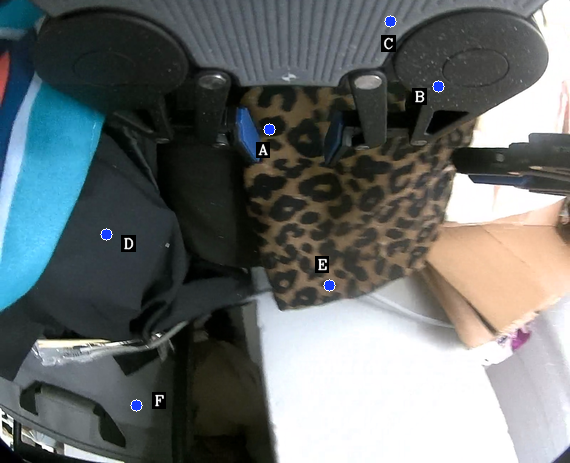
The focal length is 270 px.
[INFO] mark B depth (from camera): 5.2 centimetres
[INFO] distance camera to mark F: 25.4 centimetres
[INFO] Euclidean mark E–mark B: 20.9 centimetres
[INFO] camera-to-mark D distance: 16.3 centimetres
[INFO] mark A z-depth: 17.4 centimetres
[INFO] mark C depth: 3.7 centimetres
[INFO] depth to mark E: 23.9 centimetres
